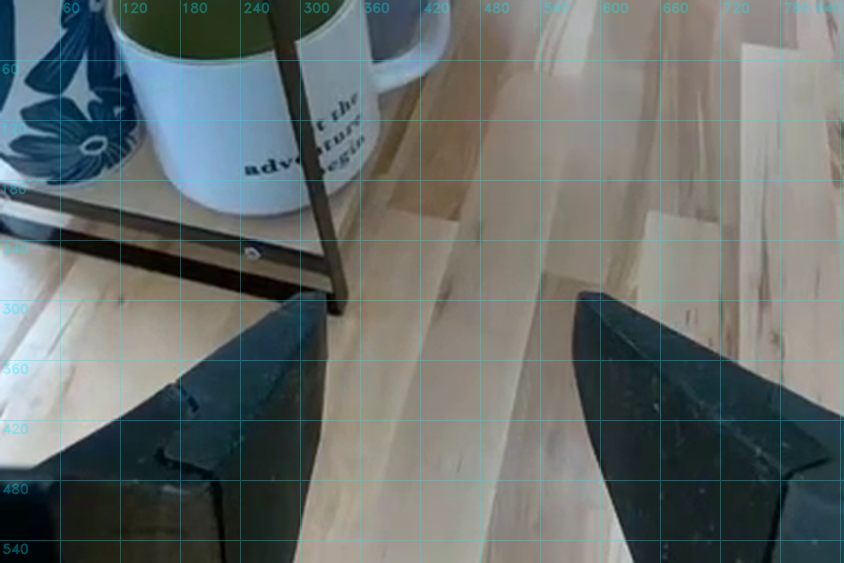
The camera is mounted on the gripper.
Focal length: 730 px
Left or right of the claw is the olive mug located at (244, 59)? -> Left
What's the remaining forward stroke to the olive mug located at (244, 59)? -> Around 145 mm
